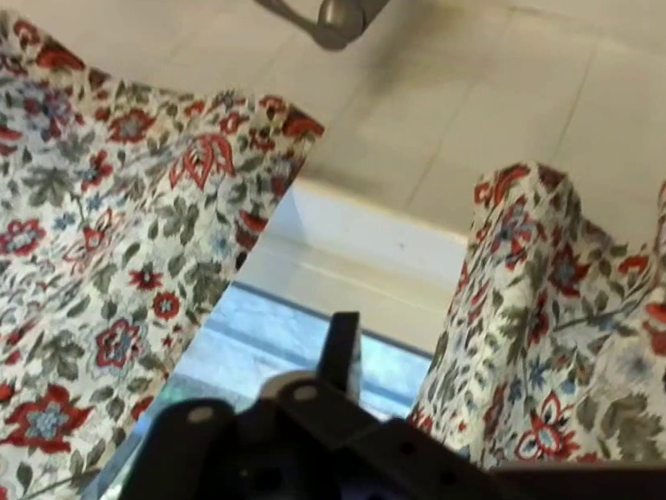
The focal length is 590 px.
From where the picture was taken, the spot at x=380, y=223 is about 0.489 meters away.
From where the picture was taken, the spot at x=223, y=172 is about 0.482 meters away.
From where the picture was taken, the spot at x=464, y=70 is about 0.641 meters away.
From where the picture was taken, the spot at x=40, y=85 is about 0.571 meters away.
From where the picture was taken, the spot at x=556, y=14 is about 0.658 meters away.
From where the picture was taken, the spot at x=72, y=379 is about 0.409 meters away.
